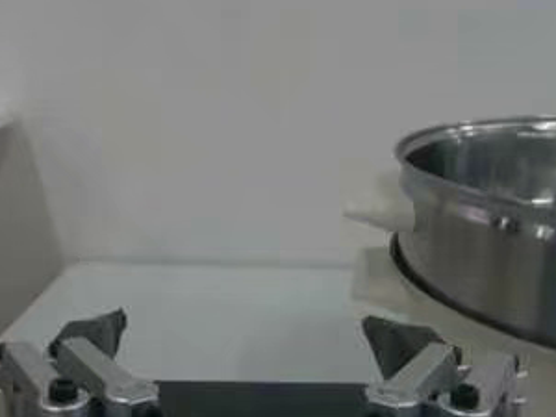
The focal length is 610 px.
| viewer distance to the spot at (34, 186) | 793 mm |
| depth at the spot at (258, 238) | 788 mm |
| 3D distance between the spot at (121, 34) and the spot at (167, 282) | 309 mm |
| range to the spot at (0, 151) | 781 mm |
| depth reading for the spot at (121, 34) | 722 mm |
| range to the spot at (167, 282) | 744 mm |
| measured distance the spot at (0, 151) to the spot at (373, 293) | 568 mm |
